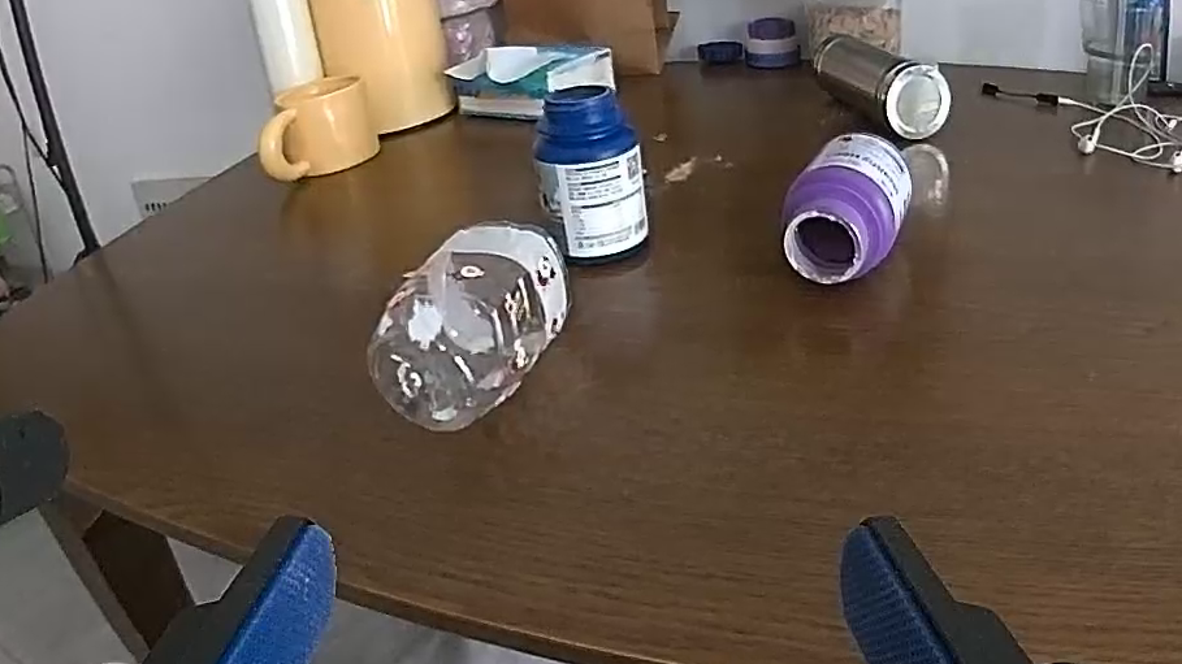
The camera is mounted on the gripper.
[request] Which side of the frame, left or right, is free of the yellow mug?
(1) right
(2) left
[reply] 1
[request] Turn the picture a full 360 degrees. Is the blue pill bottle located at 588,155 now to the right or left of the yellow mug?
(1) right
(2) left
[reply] 1
